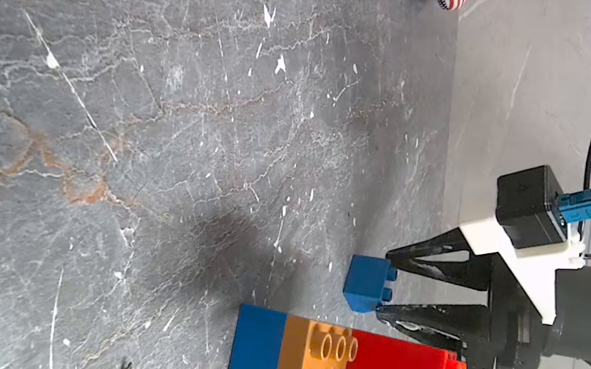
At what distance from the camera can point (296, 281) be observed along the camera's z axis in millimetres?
286

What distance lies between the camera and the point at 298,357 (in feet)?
0.533

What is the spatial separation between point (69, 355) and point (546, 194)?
23.6cm

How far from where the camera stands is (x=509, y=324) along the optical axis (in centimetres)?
31.5

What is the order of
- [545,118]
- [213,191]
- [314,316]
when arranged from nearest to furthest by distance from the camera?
[213,191], [314,316], [545,118]

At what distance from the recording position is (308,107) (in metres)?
0.286

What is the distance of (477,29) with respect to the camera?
73.6cm

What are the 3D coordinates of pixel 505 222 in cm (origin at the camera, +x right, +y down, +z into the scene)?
(10.8, 2.0, 26.9)

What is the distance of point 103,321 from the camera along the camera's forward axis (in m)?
0.151

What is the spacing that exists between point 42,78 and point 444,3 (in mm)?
463

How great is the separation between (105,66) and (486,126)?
67.4 cm

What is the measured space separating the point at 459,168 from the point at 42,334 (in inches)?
27.67

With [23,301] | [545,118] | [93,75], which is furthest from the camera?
[545,118]

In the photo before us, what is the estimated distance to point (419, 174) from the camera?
55.4 centimetres

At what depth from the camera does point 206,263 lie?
0.664ft

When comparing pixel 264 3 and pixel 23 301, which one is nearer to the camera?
pixel 23 301

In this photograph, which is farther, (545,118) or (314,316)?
(545,118)

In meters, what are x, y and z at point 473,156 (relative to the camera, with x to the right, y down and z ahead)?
(0.252, -0.033, 0.749)

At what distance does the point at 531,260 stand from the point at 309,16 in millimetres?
177

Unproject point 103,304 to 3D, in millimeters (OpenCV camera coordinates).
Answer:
(-64, 38, 151)

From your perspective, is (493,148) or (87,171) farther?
(493,148)

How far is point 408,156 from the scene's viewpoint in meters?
0.506

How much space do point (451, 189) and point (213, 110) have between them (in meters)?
0.619
